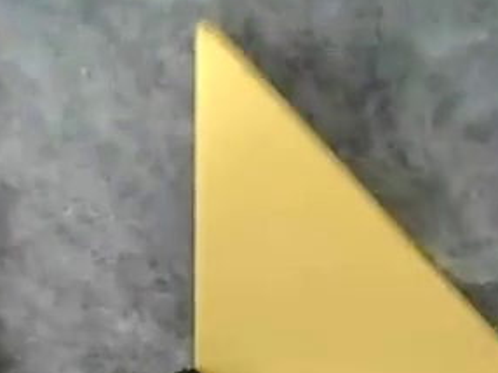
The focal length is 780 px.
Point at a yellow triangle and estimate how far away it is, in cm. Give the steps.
Location: (342, 352)
Endpoints: (195, 310), (472, 310)
Size in the image = 472 - 195 = 277 px
Actual size: about 4.2 cm
Distance from the camera = focal length * actual size / size in the image = 780 * 4.2 / 277 = 11.8 cm
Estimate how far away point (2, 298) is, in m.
0.13
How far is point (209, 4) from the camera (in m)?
0.11
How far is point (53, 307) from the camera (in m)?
0.13
